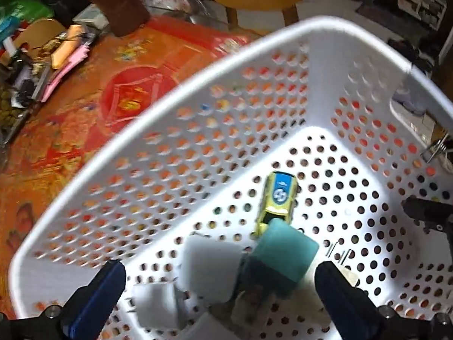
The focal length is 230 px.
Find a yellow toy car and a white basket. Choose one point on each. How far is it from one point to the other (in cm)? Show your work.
Yellow toy car: at (280, 188), depth ≈ 20.2 cm
White basket: at (301, 103), depth ≈ 19.9 cm
Difference across the image ≈ 8.5 cm
Depth difference = 20.2 - 19.9 = 0.3 cm
Total distance = √(difference across the image² + depth difference²) = √(8.5² + 0.3²) = 8.5 cm
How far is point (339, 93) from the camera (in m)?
0.168
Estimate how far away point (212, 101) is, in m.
0.144
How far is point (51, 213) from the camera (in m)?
0.126
